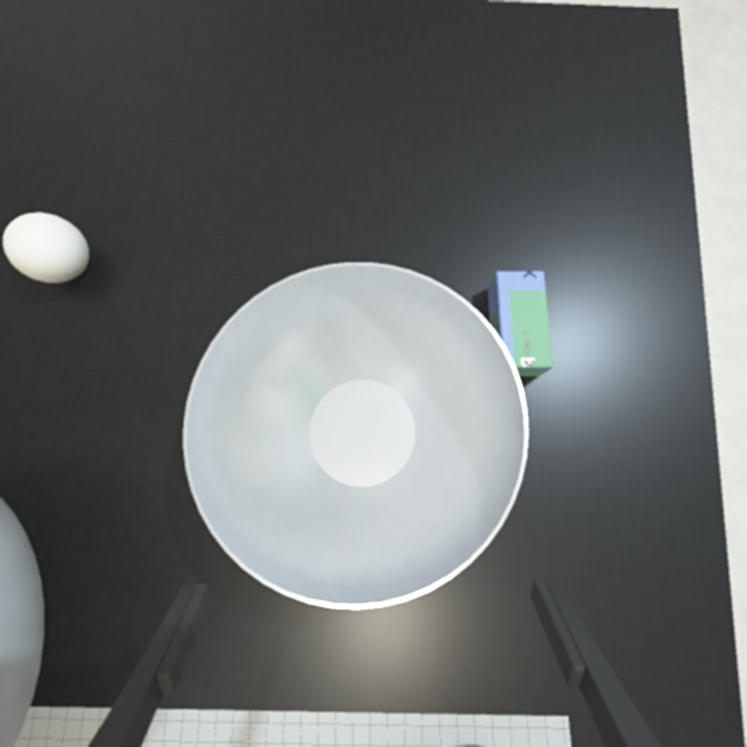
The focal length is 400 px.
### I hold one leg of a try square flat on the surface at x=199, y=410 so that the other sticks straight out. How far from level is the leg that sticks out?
roughly 11 degrees

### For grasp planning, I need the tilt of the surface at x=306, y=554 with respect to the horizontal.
roughly 57 degrees

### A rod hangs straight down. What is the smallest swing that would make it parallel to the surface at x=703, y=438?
roughly 90 degrees

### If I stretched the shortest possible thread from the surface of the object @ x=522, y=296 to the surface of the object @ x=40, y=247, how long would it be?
roughly 263 mm

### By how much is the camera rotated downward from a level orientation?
roughly 76 degrees

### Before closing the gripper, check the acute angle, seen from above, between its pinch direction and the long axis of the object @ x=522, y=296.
roughly 89 degrees

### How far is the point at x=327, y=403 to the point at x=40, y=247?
roughly 195 mm

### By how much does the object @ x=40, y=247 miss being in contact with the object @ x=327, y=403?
roughly 139 mm

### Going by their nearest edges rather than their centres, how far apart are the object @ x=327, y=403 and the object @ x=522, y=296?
roughly 25 mm

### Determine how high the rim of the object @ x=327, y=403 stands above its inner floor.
roughly 62 mm

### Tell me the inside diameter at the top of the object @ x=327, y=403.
roughly 152 mm

